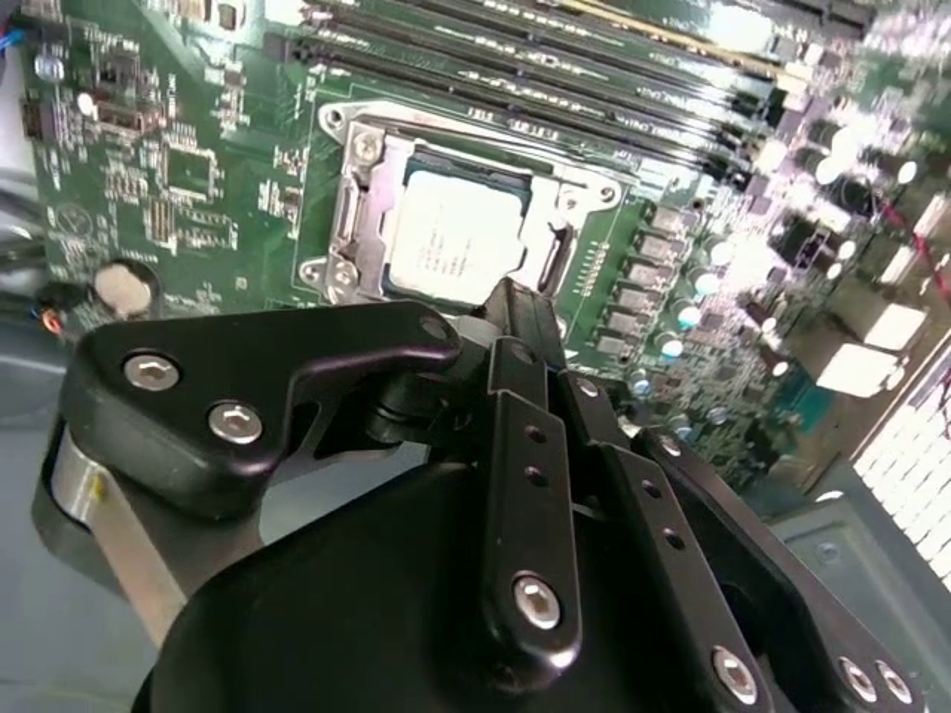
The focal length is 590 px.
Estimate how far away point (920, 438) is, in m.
0.194
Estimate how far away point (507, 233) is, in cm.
20.3
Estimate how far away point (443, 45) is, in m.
0.177
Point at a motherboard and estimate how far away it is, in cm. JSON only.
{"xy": [685, 170], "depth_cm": 19.9}
